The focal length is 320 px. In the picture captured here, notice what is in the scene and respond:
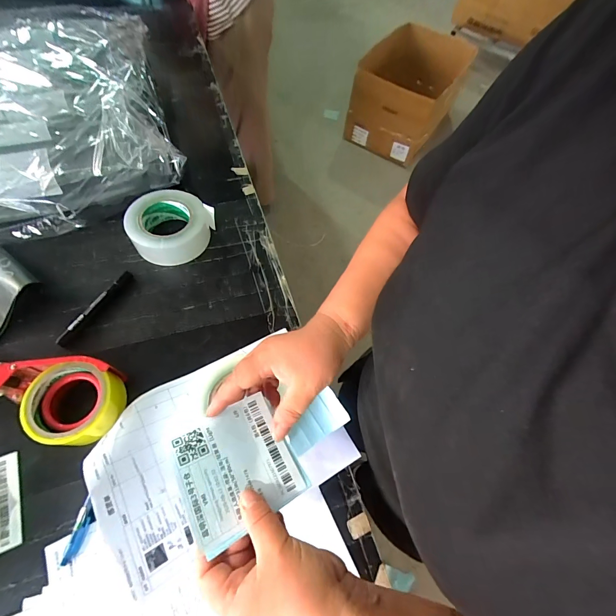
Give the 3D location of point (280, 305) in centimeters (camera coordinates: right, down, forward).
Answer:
(-4.5, -0.5, 52.2)

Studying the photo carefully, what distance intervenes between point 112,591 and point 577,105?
56.0cm

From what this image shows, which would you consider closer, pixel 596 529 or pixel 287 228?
pixel 596 529

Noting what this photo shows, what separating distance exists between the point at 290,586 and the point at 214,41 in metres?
1.615

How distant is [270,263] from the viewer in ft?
1.843

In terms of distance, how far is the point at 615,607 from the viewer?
0.129 meters

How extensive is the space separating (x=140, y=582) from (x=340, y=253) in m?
1.740

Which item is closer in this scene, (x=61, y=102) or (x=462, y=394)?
(x=462, y=394)

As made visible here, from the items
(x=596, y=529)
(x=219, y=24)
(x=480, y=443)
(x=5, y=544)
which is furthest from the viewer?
(x=219, y=24)

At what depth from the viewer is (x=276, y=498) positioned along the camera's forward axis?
0.285 metres

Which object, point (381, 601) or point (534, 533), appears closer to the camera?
point (534, 533)

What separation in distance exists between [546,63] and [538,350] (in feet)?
0.535

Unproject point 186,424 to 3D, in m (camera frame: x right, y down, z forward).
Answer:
(-0.159, 0.153, 0.418)

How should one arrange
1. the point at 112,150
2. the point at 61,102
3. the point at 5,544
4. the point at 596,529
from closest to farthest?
the point at 596,529
the point at 5,544
the point at 112,150
the point at 61,102

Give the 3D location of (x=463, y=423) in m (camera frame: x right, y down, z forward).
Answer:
(0.091, 0.068, 0.187)

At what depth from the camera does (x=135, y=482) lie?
363 millimetres

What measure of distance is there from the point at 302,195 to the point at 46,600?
1817mm

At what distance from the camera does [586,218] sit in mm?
157

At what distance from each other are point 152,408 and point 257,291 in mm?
228

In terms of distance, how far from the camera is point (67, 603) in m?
0.333

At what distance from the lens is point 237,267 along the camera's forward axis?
548 millimetres

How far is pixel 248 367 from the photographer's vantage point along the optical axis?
0.986 ft

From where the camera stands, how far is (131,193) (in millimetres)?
593
